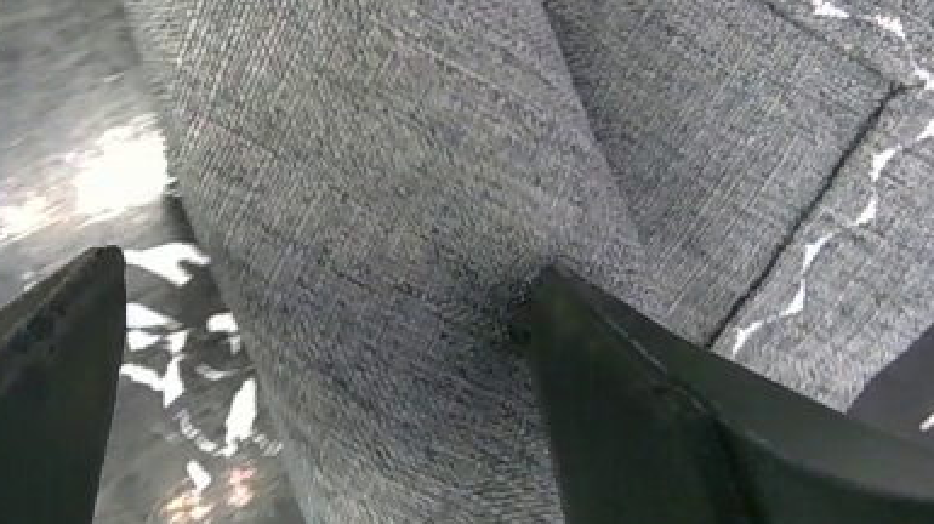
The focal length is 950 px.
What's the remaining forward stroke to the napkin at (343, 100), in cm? 1.5
